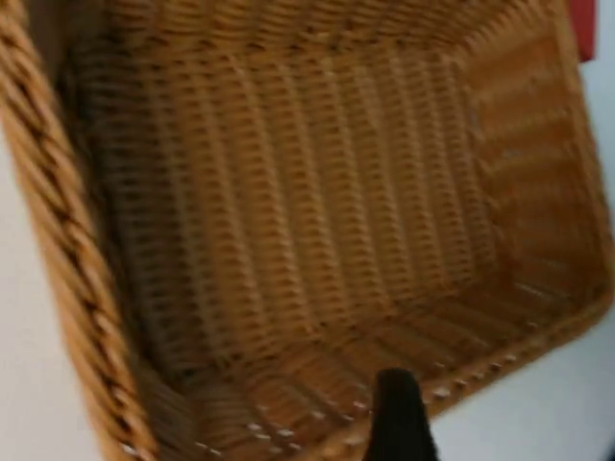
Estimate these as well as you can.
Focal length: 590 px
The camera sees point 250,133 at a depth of 25.8 centimeters.
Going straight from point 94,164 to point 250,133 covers 6.8 centimeters.
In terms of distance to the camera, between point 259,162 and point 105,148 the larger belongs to point 259,162.
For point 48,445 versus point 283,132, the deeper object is point 283,132.
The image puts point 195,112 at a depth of 24.5 centimeters.
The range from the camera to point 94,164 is 22.1 centimeters.
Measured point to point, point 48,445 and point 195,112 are 13.9 centimeters apart.
